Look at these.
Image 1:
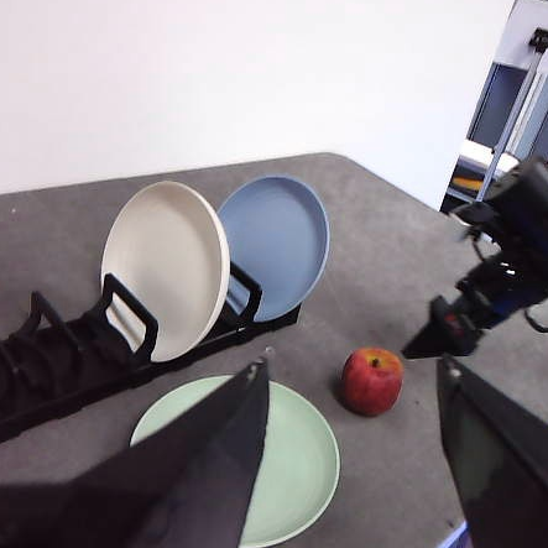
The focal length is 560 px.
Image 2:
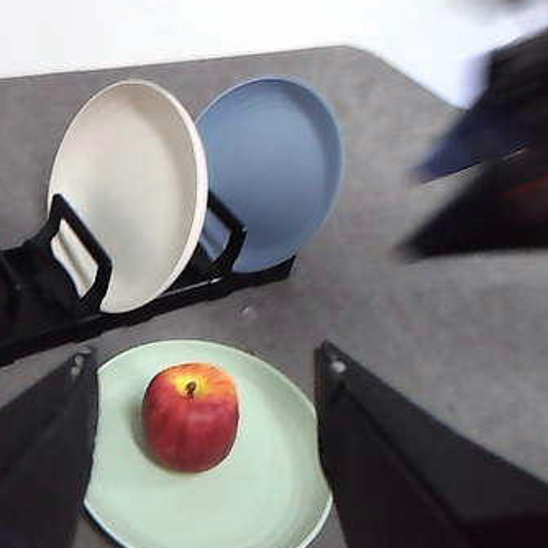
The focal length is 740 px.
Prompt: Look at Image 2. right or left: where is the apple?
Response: left

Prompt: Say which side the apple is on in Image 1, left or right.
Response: right

